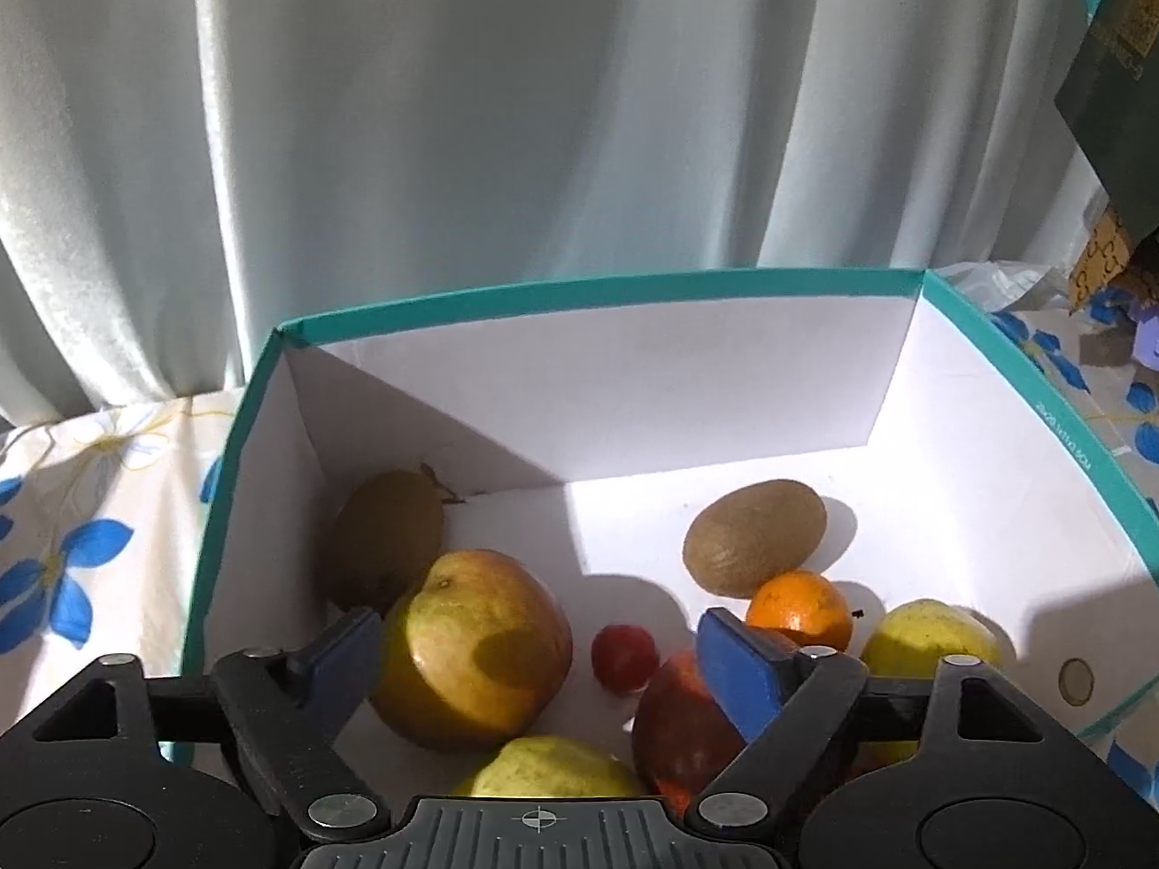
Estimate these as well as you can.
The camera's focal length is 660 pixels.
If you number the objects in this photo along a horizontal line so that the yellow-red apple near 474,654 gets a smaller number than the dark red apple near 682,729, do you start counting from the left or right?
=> Left
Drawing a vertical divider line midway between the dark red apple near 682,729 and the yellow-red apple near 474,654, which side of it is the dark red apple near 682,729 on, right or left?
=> Right
